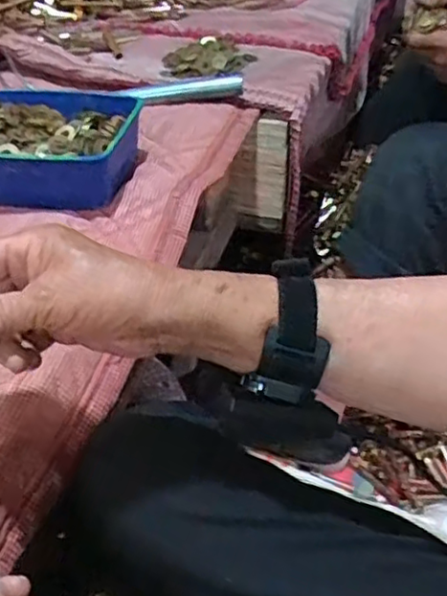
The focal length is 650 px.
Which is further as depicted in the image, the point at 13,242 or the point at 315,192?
the point at 315,192

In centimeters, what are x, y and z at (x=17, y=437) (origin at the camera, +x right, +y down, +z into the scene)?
(-13.8, 9.3, 43.5)

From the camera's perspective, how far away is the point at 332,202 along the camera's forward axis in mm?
1250

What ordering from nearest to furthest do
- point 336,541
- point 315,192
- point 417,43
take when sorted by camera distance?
point 336,541, point 417,43, point 315,192

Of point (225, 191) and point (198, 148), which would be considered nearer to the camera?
point (198, 148)

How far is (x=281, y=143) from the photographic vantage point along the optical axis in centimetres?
83.4

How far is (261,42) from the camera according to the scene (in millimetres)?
1005

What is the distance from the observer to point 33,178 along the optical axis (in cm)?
60.7

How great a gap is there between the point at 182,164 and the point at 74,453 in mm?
343

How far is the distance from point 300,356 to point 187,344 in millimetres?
64

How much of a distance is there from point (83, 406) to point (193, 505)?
0.396ft

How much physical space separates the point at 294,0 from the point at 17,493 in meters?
1.116

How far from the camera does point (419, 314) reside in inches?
14.25

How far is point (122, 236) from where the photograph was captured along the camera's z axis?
59.2 cm

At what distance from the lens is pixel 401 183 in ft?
2.565

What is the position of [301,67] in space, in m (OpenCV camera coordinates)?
(0.116, -0.343, 0.961)

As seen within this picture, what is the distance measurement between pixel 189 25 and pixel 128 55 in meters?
0.137

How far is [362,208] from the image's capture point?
80.7 cm

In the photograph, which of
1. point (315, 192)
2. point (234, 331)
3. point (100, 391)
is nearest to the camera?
point (234, 331)

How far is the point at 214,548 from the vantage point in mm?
402

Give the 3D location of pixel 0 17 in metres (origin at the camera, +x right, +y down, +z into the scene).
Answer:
(-0.367, -0.460, 1.042)

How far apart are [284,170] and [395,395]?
0.540 meters

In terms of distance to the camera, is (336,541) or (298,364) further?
(336,541)
